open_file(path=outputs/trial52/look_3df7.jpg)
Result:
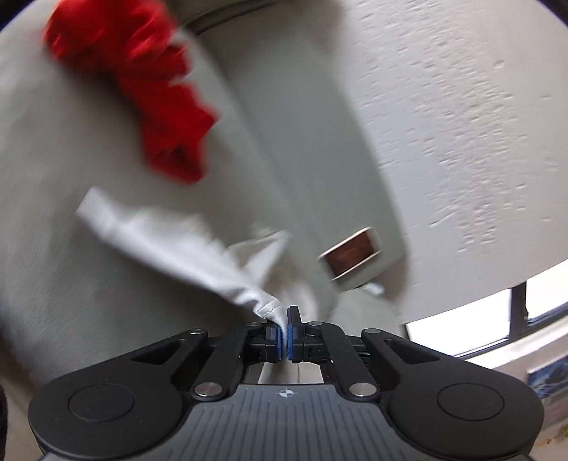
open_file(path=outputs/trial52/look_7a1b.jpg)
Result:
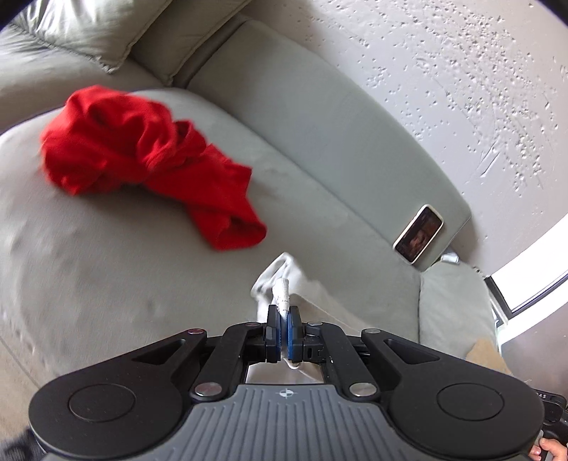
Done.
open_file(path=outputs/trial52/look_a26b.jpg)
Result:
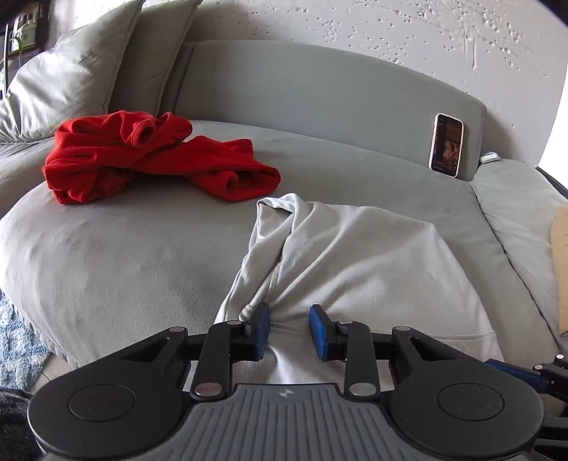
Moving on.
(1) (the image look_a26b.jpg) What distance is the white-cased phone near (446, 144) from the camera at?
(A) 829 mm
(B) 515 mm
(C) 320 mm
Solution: (B)
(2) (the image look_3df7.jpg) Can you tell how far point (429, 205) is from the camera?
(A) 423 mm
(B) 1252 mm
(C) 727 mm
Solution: (C)
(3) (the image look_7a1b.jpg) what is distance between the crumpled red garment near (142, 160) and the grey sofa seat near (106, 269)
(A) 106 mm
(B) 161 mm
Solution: (A)
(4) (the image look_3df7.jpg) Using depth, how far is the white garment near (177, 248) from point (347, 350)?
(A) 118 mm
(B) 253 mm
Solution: (A)
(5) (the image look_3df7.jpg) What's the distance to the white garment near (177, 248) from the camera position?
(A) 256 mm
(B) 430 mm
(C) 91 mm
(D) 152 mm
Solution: (D)
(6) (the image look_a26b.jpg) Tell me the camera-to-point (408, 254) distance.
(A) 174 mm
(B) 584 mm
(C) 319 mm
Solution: (A)
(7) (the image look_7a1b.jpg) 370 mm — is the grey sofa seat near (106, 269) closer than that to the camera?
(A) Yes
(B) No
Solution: (A)
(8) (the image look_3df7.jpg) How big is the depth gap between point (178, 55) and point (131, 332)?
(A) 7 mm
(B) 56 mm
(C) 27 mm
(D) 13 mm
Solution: (B)
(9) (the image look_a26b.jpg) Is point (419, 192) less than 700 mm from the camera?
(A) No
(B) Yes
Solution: (B)
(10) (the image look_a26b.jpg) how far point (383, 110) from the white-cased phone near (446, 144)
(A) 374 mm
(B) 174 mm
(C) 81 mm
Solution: (B)
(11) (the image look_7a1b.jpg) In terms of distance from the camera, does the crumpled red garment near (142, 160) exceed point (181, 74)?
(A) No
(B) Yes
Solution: (A)
